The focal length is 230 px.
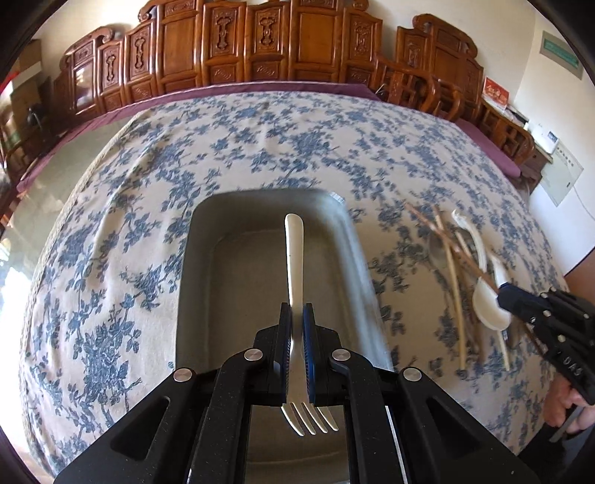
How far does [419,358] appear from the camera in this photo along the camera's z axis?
16.4 cm

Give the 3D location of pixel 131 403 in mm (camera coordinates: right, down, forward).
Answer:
(-137, 124, 119)

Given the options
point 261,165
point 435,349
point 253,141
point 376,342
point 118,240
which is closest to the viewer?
point 376,342

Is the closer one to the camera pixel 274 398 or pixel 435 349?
pixel 274 398

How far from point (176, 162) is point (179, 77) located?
40.94 inches

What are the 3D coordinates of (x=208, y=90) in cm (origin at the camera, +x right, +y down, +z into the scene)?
(-41.8, -76.8, 81.6)

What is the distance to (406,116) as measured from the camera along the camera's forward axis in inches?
18.92

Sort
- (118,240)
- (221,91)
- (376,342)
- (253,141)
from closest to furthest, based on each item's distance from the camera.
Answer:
1. (376,342)
2. (118,240)
3. (253,141)
4. (221,91)

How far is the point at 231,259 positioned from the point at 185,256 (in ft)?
0.20

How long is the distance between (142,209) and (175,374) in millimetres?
246

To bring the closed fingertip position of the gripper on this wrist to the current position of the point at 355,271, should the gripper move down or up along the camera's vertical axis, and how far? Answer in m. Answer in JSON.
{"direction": "up", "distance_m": 0.021}

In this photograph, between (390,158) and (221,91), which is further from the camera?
(221,91)

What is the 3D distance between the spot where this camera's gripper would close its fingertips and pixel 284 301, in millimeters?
57

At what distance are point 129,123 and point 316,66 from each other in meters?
0.95

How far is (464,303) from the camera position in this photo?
196 millimetres

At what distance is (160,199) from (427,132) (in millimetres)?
576

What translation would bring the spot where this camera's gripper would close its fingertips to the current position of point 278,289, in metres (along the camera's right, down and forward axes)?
(-0.015, -0.005, 0.062)

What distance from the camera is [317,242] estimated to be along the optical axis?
221 millimetres

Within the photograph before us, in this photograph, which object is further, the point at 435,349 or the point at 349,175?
the point at 349,175

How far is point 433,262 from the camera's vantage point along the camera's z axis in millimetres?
222

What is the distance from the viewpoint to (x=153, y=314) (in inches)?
6.64

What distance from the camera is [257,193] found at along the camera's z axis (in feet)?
0.61

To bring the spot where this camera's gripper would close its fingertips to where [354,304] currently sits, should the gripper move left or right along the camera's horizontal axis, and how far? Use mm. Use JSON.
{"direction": "right", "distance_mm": 46}

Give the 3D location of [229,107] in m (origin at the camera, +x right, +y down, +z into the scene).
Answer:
(-0.146, -0.315, 0.406)

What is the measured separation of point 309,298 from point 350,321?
1.59 inches

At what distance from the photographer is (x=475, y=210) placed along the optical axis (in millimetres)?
289

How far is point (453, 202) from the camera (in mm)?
288
